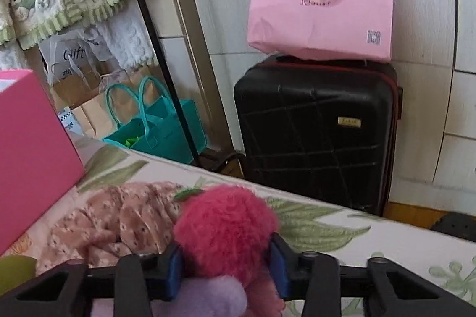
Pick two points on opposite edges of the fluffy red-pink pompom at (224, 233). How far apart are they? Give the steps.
Actual span: about 3.7 cm
Endpoints: (181, 215), (265, 251)
Apparent span = sqrt((265 - 181)^2 + (251 - 215)^2) = 91 px
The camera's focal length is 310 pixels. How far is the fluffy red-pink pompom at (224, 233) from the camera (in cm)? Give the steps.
Depth = focal length * actual span / apparent span = 310 * 3.7 / 91 = 12.6 cm
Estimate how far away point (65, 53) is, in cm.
129.6
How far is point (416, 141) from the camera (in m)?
0.75
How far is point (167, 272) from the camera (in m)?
0.10
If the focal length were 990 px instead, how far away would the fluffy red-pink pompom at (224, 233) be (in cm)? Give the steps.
Depth = focal length * actual span / apparent span = 990 * 3.7 / 91 = 40.3 cm
